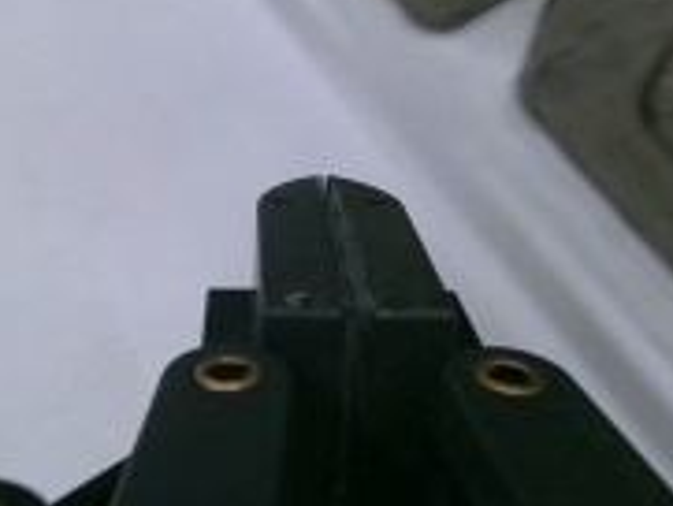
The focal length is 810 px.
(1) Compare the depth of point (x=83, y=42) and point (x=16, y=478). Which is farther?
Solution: Point (x=83, y=42)
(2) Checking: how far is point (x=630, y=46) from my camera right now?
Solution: 164mm
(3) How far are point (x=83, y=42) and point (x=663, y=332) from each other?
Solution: 164mm
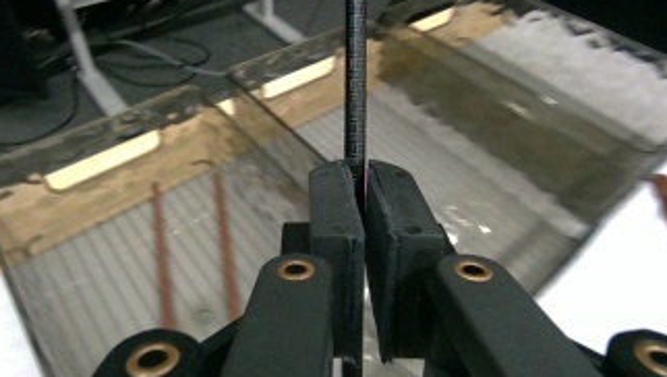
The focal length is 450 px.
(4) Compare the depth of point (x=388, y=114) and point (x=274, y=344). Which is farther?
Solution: Point (x=388, y=114)
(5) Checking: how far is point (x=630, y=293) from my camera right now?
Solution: 326mm
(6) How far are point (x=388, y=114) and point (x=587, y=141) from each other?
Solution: 175mm
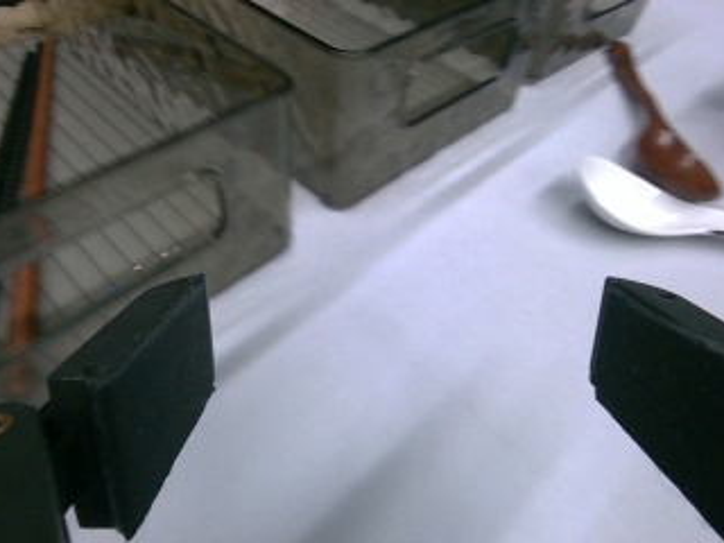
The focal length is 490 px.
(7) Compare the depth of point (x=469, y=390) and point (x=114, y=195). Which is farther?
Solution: Point (x=469, y=390)
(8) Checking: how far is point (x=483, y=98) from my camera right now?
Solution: 262mm
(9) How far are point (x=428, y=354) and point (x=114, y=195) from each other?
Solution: 120mm
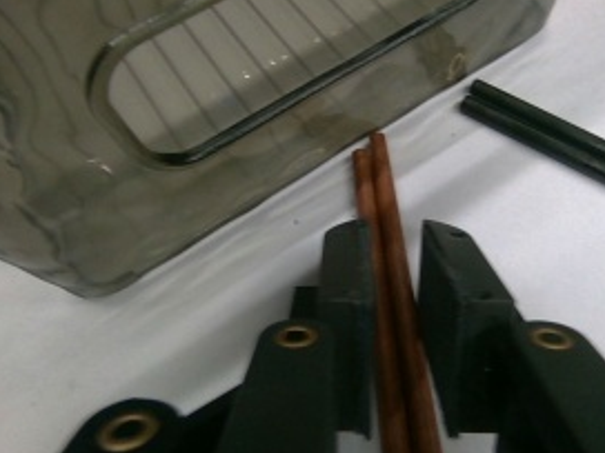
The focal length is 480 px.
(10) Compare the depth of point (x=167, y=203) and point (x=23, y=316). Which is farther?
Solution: Point (x=23, y=316)
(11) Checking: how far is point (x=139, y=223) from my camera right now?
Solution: 103mm
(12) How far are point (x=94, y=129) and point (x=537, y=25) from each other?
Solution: 121mm
